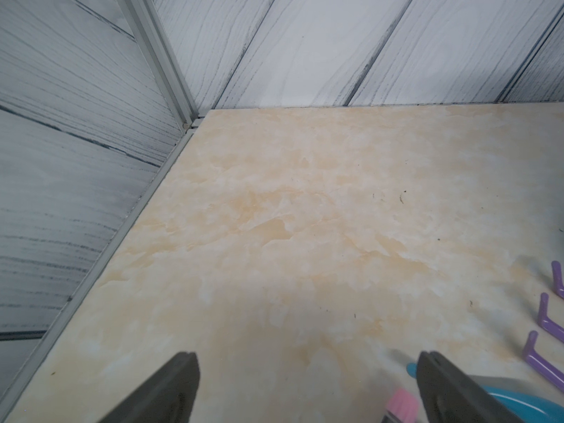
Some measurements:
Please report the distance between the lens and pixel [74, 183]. ~28.3 cm
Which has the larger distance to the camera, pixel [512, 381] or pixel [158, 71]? pixel [158, 71]
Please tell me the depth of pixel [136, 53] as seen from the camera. ~35.9 cm
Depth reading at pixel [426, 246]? ~19.3 cm
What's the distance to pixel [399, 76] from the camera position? ~32.9 cm
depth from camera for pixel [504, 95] ~32.5 cm
